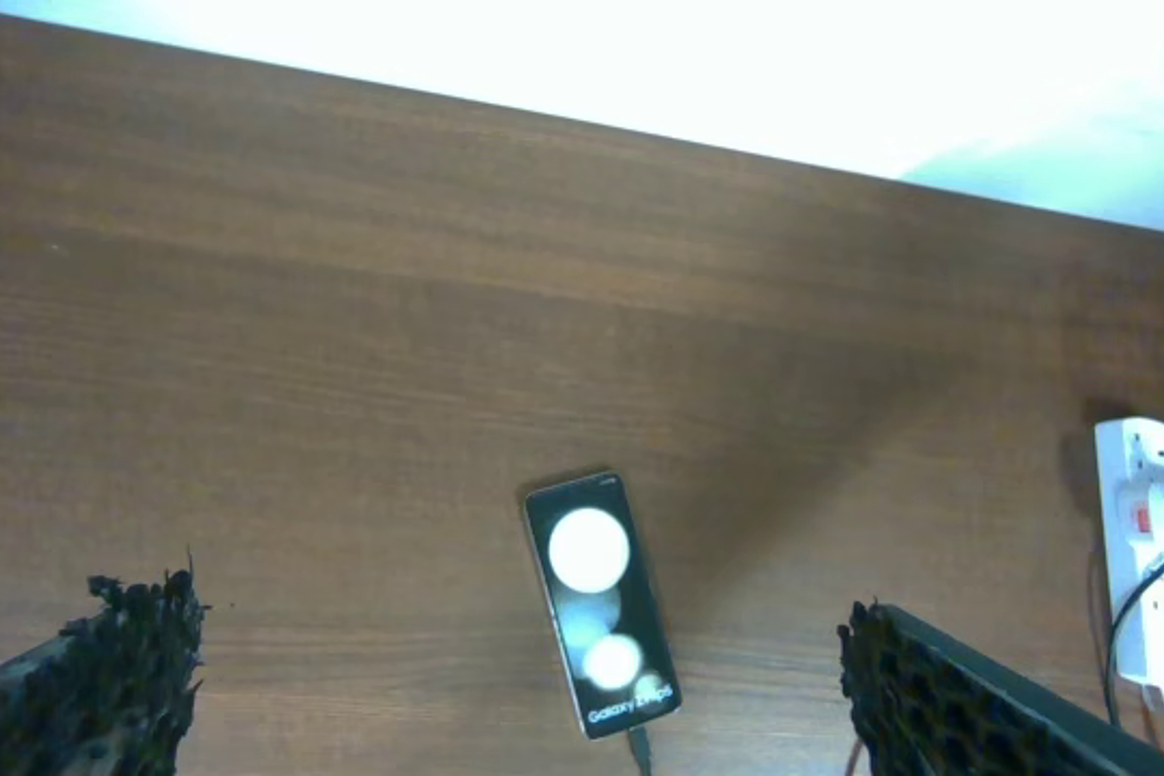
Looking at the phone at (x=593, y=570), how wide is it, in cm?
approx. 7.0 cm
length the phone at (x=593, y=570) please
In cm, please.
approx. 16.5 cm
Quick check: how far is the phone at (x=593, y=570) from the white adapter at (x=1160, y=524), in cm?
approx. 43.1 cm
